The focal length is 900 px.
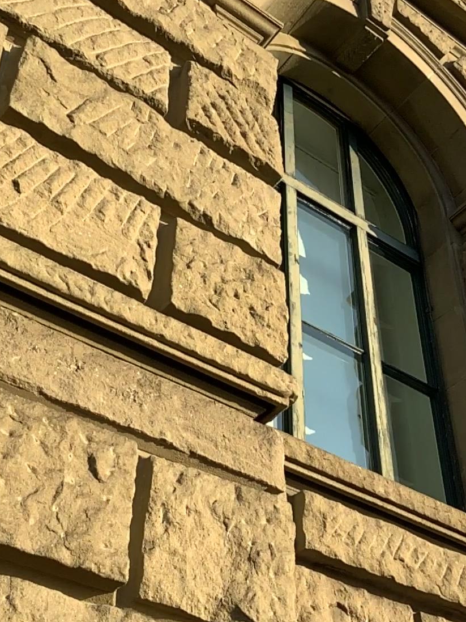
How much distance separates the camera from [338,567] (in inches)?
126

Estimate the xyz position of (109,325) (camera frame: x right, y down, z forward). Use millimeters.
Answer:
(-381, 46, 2792)

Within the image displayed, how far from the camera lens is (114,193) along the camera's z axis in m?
3.12

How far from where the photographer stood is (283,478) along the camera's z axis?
3185 millimetres

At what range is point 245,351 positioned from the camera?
3.10 metres

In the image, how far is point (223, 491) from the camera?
2.67m

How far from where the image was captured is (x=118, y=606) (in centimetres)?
225

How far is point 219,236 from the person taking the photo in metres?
3.37

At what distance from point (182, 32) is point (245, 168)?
78 cm

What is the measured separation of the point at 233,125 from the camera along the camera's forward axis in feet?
12.6

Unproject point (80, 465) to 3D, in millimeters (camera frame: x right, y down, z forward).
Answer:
(-401, 405, 2356)

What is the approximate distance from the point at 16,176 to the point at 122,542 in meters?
1.22

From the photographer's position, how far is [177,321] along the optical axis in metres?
2.97

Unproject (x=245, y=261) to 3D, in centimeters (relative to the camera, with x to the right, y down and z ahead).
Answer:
(5, -18, 338)
